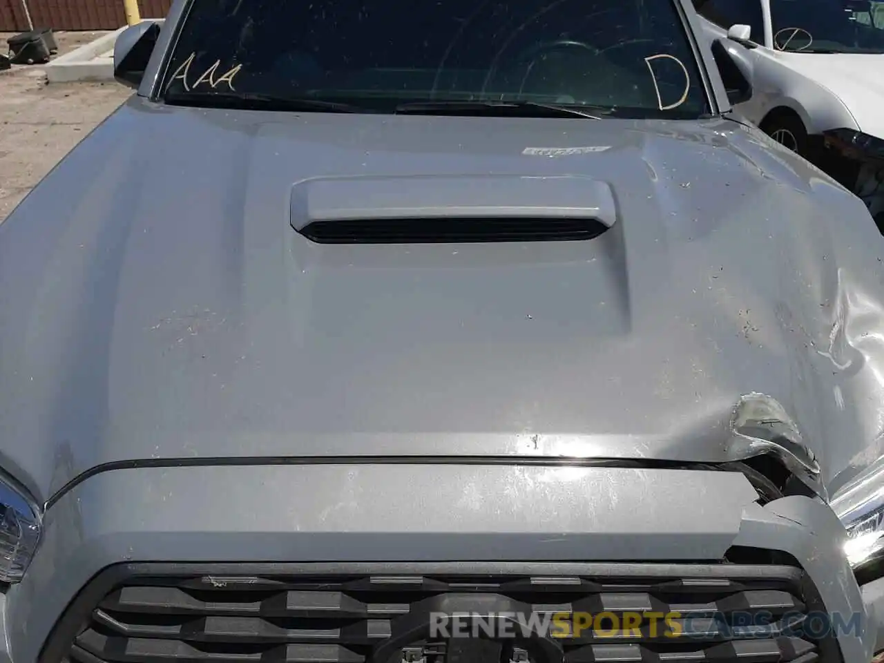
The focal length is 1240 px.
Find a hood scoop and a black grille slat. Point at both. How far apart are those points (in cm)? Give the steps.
Hood scoop: pixel (453, 210), depth ≈ 248.6 cm
Black grille slat: pixel (451, 231), depth ≈ 248.7 cm
Gap in the image plane ≈ 4.3 cm
Depth gap = 248.7 − 248.6 = 0.1 cm
Distance = √(gap in the image plane² + depth gap²) = √(4.3² + 0.1²) = 4.3 cm
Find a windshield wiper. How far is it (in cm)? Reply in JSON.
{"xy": [495, 109], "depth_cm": 306.0}
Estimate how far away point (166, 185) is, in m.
2.658
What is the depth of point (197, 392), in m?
2.178
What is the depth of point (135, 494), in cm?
205.2
